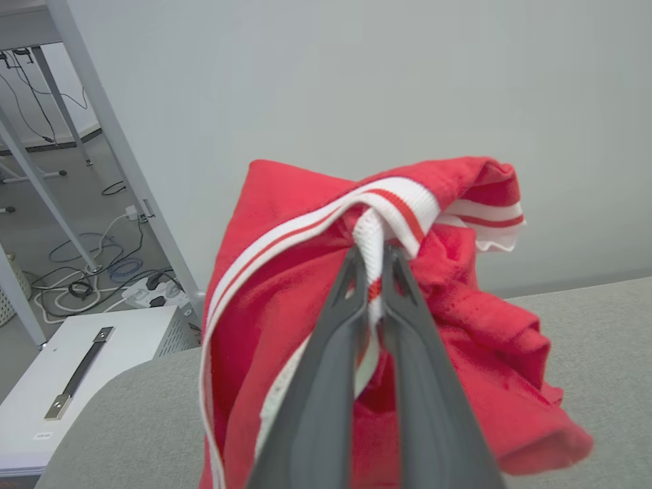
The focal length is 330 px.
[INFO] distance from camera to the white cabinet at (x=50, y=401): 0.63 metres.
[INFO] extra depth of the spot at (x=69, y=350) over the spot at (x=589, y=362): 0.40 metres.
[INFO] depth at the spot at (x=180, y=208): 0.57 metres.
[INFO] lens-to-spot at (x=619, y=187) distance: 0.49 metres.
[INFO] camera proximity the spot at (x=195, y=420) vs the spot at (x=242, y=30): The spot at (x=195, y=420).
